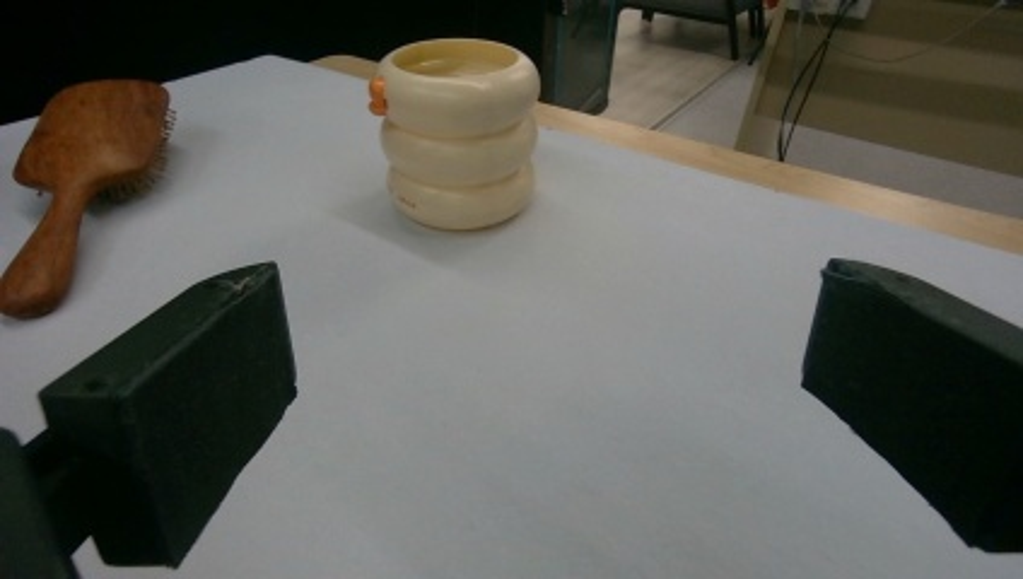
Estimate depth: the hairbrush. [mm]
Approximately 334 mm.

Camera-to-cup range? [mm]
It's 304 mm away.

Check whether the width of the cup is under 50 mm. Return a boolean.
False

